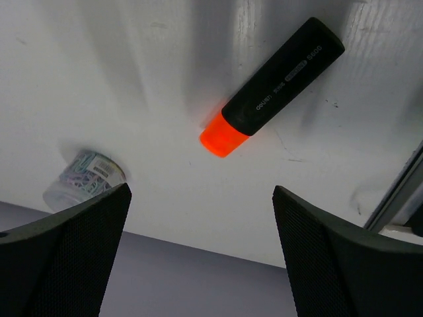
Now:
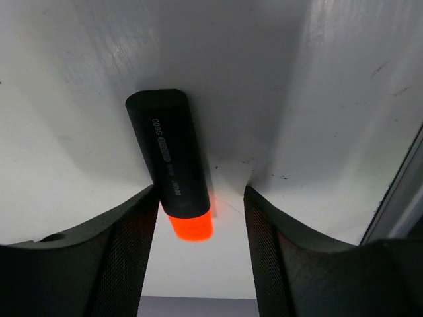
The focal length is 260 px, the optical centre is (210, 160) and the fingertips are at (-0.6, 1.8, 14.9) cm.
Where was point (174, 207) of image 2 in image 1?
[238, 115]
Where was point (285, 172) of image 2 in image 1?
[339, 100]
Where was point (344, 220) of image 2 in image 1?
[367, 180]
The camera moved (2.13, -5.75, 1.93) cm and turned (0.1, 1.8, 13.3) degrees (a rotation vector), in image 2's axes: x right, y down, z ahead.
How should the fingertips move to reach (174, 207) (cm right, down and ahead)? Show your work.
Match in image 1: (238, 115)
Lens distortion: small
With the camera's turn undone = (238, 115) rotated by (-0.1, -1.8, -13.3) degrees = (219, 111)
Disparity in y = 111 - 207 = -96 px
Pixels from centre = 111 - 160 = -49 px
Depth = (focal length * move down - pixels from centre * move ahead) / disparity = (260 * (-5.75) - (-49) * 1.93) / (-96) = (-1495 - (-94.57)) / (-96) = -1400.43 / (-96) = 14.6 cm
Right of the camera = (x - centre x) * depth / focal length = (174 - 210) * 14.6 / 260 = -2.0 cm
Down from the camera = (y - centre y) * depth / focal length = (207 - 160) * 14.6 / 260 = 2.6 cm
Offset = (right, down, depth) - fingertips = (-2.0, 2.6, 14.6) - (-0.6, 1.8, 14.9) = (-1.4, 0.8, -0.3) cm
Between the fingers? yes
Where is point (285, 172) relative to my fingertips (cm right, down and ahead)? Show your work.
Match in image 1: (339, 100)
Lens distortion: small
With the camera's turn undone = (339, 100) rotated by (-0.1, -1.8, -13.3) degrees = (312, 75)
Disparity in y = 75 - 172 = -97 px
Pixels from centre = 75 - 160 = -85 px
Depth = (focal length * move down - pixels from centre * move ahead) / disparity = (260 * (-5.75) - (-85) * 1.93) / (-97) = (-1495 - (-164.05)) / (-97) = -1330.95 / (-97) = 13.7 cm
Right of the camera = (x - centre x) * depth / focal length = (285 - 210) * 13.7 / 260 = 4.0 cm
Down from the camera = (y - centre y) * depth / focal length = (172 - 160) * 13.7 / 260 = 0.6 cm
Offset = (right, down, depth) - fingertips = (4.0, 0.6, 13.7) - (-0.6, 1.8, 14.9) = (4.6, -1.2, -1.2) cm
Between the fingers? maybe
